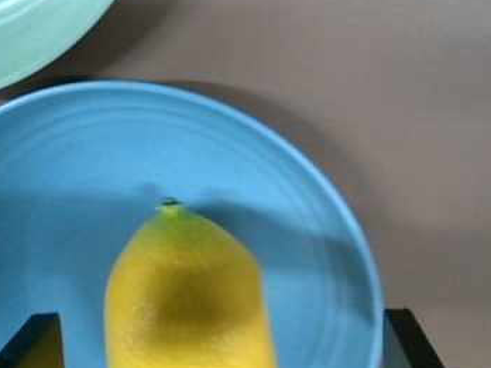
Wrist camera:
The in-plane displacement between the gripper axis and the lemon amounts to 1 cm to the left and 1 cm down.
Looking through the camera, the lemon is about 17 cm away.
